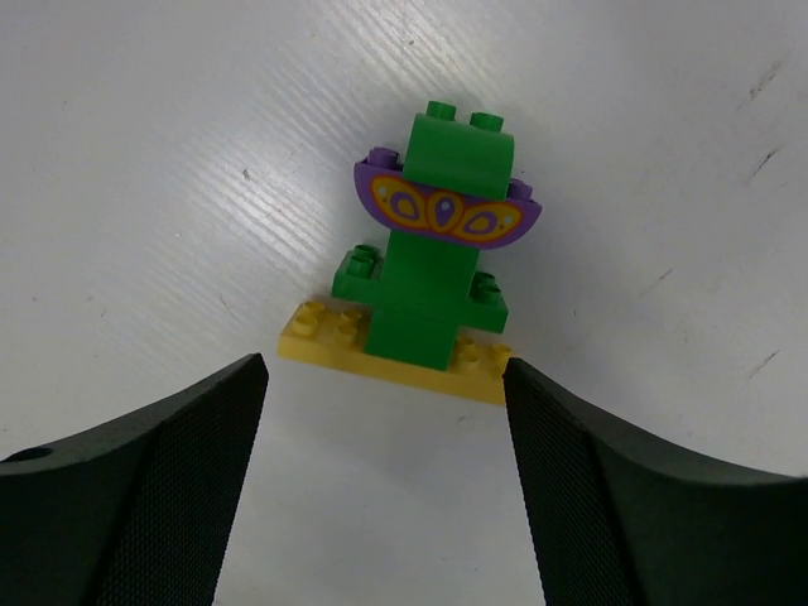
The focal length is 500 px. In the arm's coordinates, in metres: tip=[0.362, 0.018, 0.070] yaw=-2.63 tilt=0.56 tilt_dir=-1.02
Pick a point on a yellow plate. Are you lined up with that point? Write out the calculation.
Yellow plate: pixel (394, 371)
Spot straight below the gripper: (389, 327)
Gap right in the image ≈ 0.001 m
Gap up in the image ≈ -0.018 m
Image right, in the arm's axes = (cos(yaw), sin(yaw)) = (cos(-2.63), sin(-2.63)) = (-0.872, -0.490)
Image up, in the arm's axes = (-sin(yaw), cos(yaw)) = (0.490, -0.872)
Move = gap right · image right + gap up · image up = 0.001 · (-0.872, -0.490) + (-0.018) · (0.490, -0.872) = (-0.010, 0.015) m
New position = tip + move = (0.362, 0.018) + (-0.010, 0.015) = (0.352, 0.033) m
Length of the move = √((-0.010)² + 0.015²) = 0.018 m
Lined up (within 0.02 m)? 0.018 < 0.02, so yes
